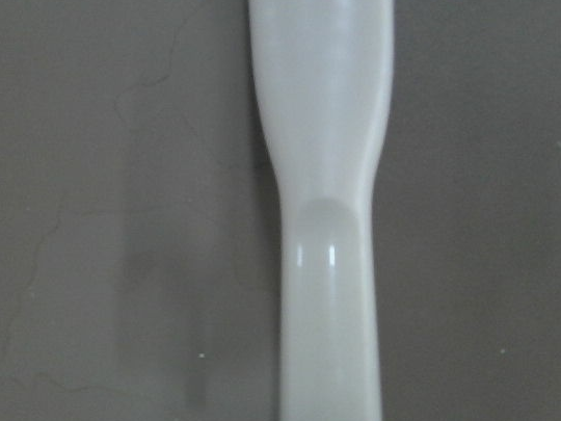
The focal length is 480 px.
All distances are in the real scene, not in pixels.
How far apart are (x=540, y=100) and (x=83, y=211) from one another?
0.579 feet

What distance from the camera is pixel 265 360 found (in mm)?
184

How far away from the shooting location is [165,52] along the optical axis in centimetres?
18.4

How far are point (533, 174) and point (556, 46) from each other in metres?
0.046

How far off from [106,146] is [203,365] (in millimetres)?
93

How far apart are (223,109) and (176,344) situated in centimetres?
9.3

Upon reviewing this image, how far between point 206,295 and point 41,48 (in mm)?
116

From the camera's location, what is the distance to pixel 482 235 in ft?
0.580

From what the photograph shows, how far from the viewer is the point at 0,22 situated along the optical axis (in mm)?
190

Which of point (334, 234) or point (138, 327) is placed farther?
point (138, 327)

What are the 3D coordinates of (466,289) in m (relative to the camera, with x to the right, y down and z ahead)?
(0.069, 0.029, 0.178)

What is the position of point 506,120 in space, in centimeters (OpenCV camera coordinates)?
(8.2, -3.3, 17.5)

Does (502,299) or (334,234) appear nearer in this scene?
(334,234)

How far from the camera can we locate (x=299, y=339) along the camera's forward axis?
5.75 inches

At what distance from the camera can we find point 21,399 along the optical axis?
0.631 feet

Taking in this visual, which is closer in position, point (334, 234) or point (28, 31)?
point (334, 234)

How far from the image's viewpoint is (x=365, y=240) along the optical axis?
5.87 inches

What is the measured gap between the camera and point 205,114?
184 millimetres

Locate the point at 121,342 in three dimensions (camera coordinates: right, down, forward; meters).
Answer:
(-0.063, 0.052, 0.189)

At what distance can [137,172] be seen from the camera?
0.186m
